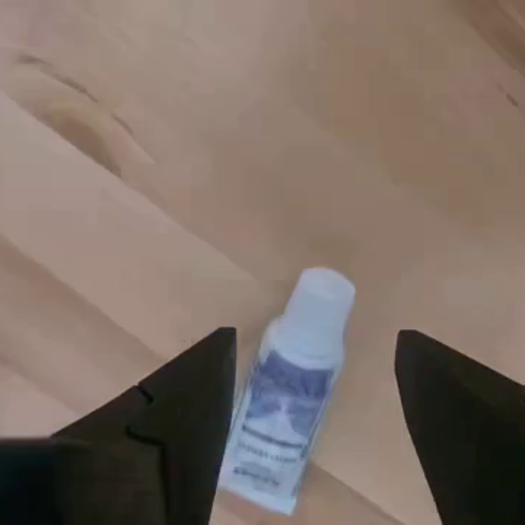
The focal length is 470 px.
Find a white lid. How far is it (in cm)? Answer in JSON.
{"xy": [321, 301], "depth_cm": 13.6}
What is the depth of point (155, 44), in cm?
11.9
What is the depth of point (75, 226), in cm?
14.6
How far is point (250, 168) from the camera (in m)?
0.128
